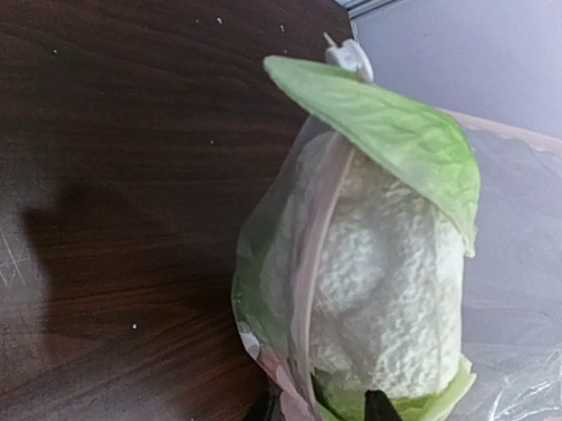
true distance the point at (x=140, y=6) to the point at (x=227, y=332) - 27.7cm
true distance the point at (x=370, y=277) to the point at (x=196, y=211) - 19.7cm
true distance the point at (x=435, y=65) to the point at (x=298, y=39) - 27.2cm
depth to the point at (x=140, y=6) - 26.9cm
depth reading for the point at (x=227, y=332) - 28.7cm
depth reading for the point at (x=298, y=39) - 45.7cm
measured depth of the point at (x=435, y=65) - 57.8cm
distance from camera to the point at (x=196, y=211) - 28.8cm
